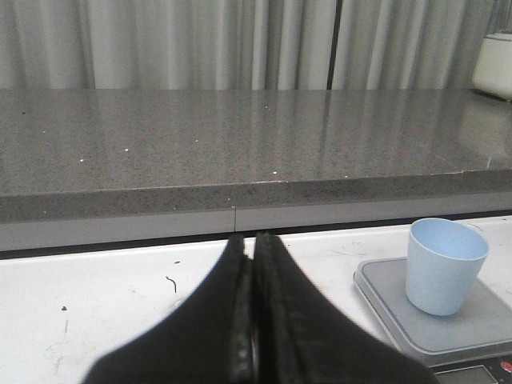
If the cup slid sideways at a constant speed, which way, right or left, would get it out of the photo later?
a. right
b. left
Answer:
b
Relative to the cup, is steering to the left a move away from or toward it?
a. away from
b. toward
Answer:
a
